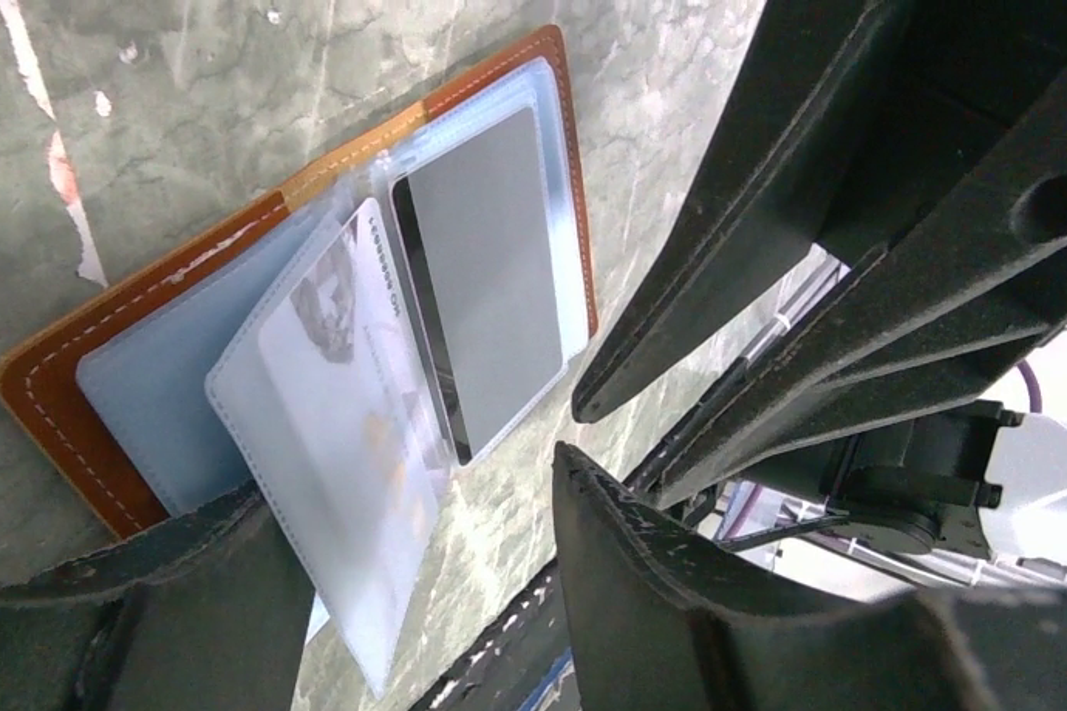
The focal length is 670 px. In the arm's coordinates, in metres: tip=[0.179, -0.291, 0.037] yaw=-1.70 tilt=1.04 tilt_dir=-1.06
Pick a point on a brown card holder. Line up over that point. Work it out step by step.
Brown card holder: pixel (33, 379)
Going straight down, the gripper lands at: (399, 438)
Gap right in the image ~ -0.069 m
Gap up in the image ~ 0.031 m
Image right, in the arm's axes = (cos(yaw), sin(yaw)) = (cos(-1.70), sin(-1.70)) = (-0.129, -0.992)
Image up, in the arm's axes = (-sin(yaw), cos(yaw)) = (0.992, -0.129)
Move = gap right * image right + gap up * image up = -0.069 * (-0.129, -0.992) + 0.031 * (0.992, -0.129) = (0.040, 0.064) m
New position = tip + move = (0.179, -0.291) + (0.040, 0.064) = (0.219, -0.227) m
Length of the move = sqrt(0.040**2 + 0.064**2) = 0.075 m
Already lined up (within 0.02 m)? 0.075 >= 0.02, so no
